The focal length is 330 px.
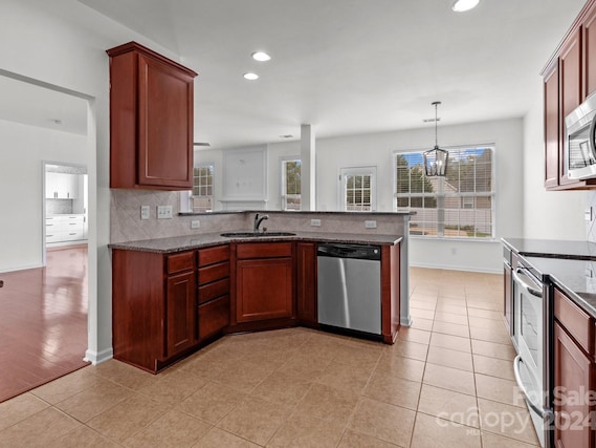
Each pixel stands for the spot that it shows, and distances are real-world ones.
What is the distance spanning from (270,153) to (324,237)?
527cm

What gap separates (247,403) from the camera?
202cm

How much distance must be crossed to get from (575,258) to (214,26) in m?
3.12

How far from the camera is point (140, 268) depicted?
7.97ft

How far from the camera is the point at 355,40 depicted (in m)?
3.05

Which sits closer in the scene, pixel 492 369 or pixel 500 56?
pixel 492 369

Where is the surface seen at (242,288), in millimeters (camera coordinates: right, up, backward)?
(-516, -591, -3042)

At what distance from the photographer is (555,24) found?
9.34 ft

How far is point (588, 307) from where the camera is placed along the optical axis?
1142mm

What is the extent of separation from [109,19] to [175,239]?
1836 mm

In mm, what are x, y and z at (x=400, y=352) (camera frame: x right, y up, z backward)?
(855, -1068, -2798)

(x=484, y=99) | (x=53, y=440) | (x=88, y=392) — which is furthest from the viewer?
(x=484, y=99)

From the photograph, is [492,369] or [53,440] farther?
[492,369]

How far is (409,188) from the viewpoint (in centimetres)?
666

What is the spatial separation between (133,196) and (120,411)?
1.63m

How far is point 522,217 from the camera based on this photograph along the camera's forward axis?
5875 millimetres

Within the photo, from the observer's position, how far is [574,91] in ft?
7.35

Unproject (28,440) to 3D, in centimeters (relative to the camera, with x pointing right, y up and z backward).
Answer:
(-138, -111, -165)

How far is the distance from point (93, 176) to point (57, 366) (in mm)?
1452

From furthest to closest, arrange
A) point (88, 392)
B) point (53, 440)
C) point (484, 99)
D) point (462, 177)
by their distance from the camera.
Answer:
point (462, 177) → point (484, 99) → point (88, 392) → point (53, 440)

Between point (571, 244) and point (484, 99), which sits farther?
point (484, 99)

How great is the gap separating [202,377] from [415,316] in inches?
95.5

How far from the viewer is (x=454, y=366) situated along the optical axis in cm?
255
